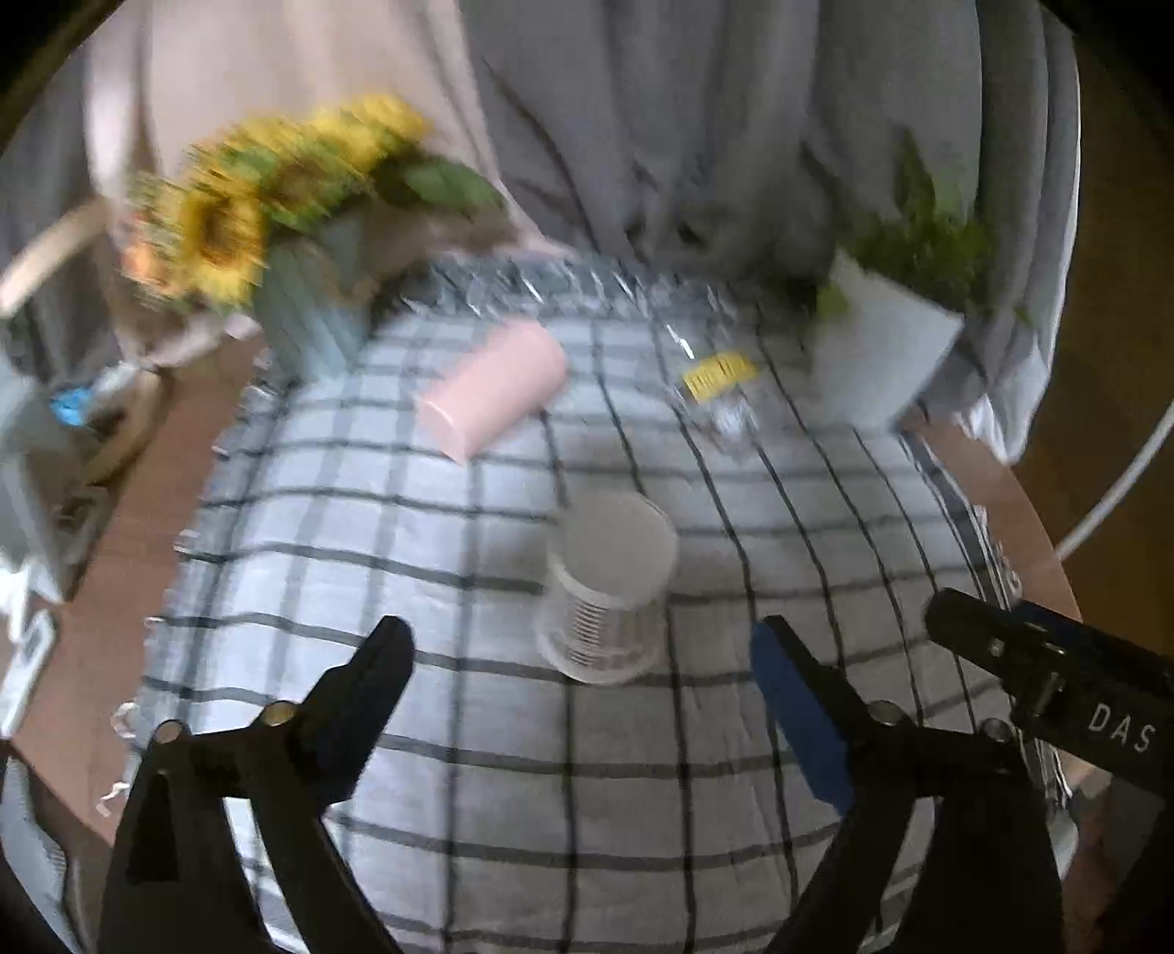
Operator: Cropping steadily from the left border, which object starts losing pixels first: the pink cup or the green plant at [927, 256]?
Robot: the pink cup
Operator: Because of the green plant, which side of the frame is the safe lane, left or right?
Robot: left
